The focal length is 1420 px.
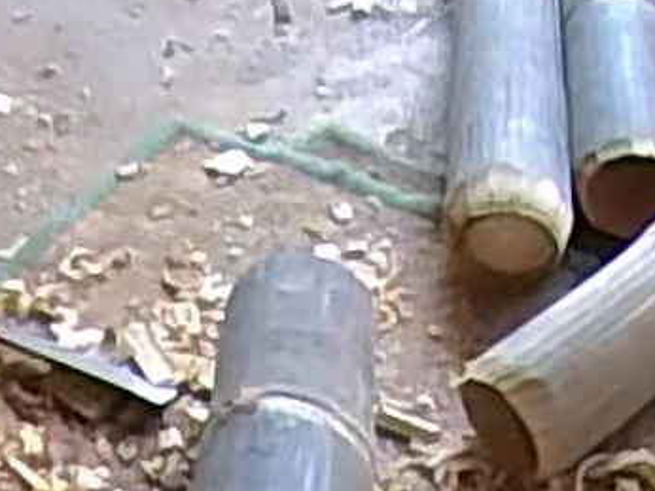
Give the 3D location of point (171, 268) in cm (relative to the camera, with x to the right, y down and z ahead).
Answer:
(-8.3, 1.2, 76.2)

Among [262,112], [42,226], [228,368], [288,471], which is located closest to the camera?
[288,471]

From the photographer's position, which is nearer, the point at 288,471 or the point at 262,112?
the point at 288,471

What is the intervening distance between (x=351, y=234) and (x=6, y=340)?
0.633ft

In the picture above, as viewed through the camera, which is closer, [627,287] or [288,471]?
[288,471]

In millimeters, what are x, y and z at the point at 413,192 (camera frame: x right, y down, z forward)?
(47, -30, 801)

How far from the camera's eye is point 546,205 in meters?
0.72

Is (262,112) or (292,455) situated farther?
(262,112)

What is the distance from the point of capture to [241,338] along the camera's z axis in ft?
2.03

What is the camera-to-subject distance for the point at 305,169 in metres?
0.83

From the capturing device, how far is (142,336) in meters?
0.72

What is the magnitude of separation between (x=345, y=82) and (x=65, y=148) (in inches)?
7.18

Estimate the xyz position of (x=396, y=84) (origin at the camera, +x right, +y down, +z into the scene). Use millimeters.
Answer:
(44, -102, 903)

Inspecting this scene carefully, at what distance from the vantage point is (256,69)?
0.93 m

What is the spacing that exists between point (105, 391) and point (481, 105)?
25.9 cm

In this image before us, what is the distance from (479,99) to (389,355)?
0.535ft

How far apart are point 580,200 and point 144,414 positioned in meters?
0.25

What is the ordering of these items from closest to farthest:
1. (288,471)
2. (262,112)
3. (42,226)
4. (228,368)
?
(288,471), (228,368), (42,226), (262,112)

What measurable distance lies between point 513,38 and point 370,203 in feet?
0.43

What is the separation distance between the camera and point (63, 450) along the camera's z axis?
2.184ft

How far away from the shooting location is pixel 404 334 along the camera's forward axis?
72.0 cm

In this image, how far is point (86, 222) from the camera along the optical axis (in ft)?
2.58

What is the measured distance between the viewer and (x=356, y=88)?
2.944 ft
